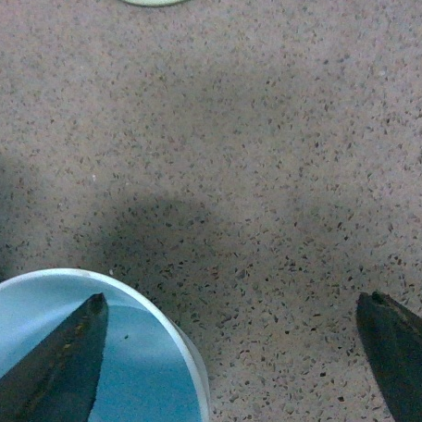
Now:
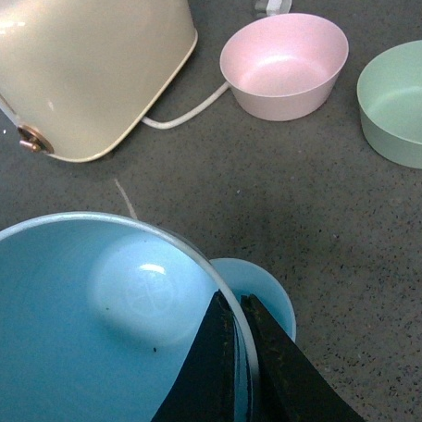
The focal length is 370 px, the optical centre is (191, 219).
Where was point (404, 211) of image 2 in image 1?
[160, 68]
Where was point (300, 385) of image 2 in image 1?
on the gripper
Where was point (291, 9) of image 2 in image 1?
out of view
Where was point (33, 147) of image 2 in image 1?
out of view
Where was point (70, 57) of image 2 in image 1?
out of view
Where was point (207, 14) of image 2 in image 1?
out of view
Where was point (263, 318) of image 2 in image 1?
on the gripper
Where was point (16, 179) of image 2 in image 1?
out of view
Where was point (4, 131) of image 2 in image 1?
out of view
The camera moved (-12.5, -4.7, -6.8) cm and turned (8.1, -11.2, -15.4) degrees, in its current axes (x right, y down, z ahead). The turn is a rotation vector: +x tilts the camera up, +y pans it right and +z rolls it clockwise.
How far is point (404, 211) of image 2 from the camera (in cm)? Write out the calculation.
Same point in image 1: (160, 68)
Lens distortion: small
With the camera's turn undone = (160, 68) rotated by (-8.1, 11.2, 15.4) degrees = (265, 131)
Disparity in x = 265 - 404 = -139 px
Pixels from centre = 265 - 191 = 74 px
Depth = (focal length × move right - pixels from centre × move ahead) / disparity = (370 × (-12.5) - 74 × (-6.8)) / (-139) = (-4625 - (-503.2)) / (-139) = -4121.8 / (-139) = 29.7 cm
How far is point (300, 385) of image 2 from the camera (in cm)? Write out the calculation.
Same point in image 1: it moves with the camera, so can't triangulate
Depth by eye ≈ 6.6 cm
